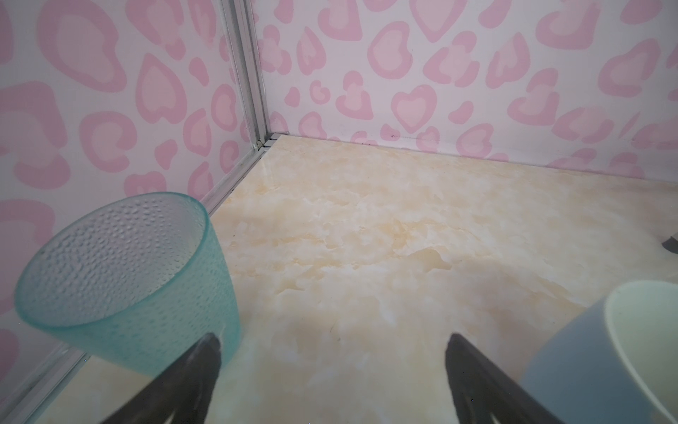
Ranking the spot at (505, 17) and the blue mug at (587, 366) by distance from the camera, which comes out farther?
The farther one is the spot at (505, 17).

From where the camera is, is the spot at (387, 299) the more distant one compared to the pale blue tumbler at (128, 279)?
Yes

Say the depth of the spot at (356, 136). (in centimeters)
46.4 centimeters, roughly.

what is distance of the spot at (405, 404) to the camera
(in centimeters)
It's roughly 16.4 centimeters from the lens.

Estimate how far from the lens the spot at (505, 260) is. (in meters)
0.249 meters from the camera.

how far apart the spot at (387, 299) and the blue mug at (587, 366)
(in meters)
Around 0.132 meters.

